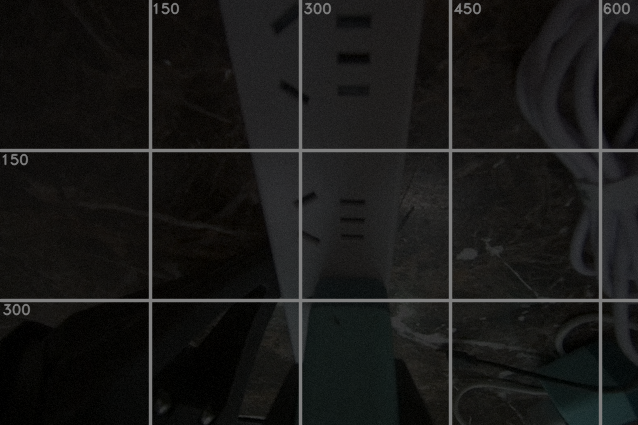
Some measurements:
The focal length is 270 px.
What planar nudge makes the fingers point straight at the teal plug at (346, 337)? Left 0.0 in, up 1.0 in
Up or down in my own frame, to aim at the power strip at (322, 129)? Up
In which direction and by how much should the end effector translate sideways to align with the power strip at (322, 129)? Left 0.3 in
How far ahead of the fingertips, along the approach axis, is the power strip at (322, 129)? 0.3 in
